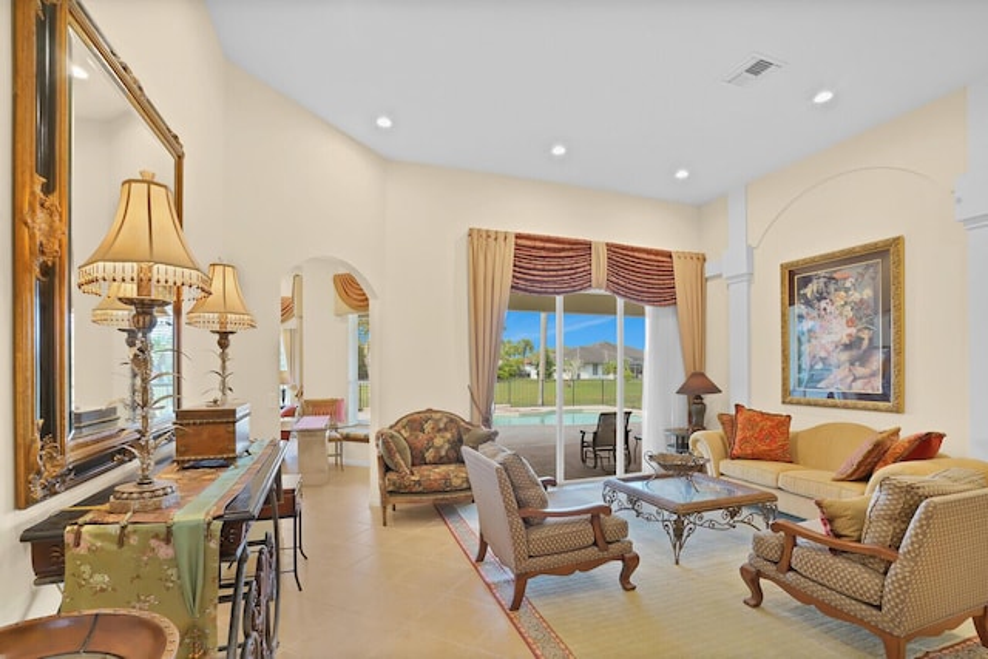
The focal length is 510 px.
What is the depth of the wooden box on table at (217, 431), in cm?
220.5
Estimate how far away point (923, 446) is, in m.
3.900
